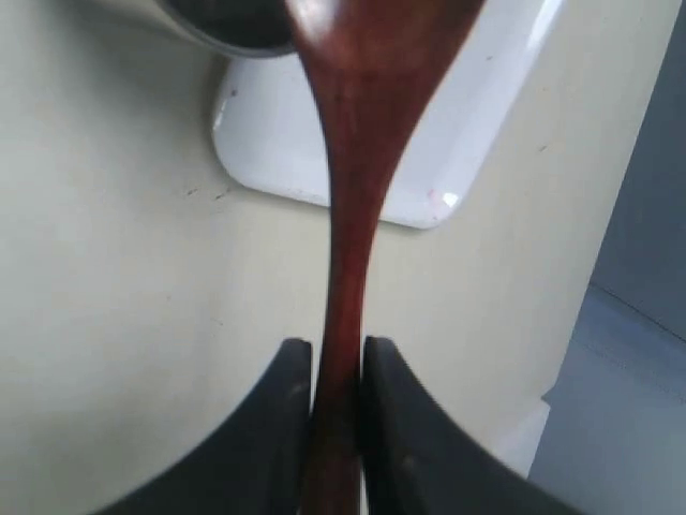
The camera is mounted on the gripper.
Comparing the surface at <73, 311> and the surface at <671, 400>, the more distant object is the surface at <671, 400>.
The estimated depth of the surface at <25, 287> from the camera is 7.5 inches.
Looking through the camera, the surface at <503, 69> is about 12.5 inches away.
